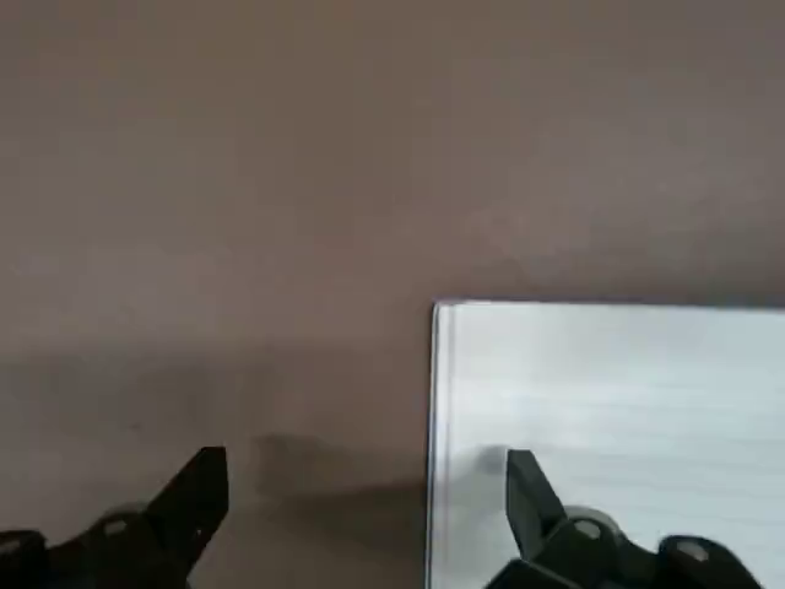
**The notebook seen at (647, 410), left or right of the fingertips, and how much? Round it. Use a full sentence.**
Compared with the fingertips, the notebook seen at (647, 410) sits off to the side by 9 centimetres right.

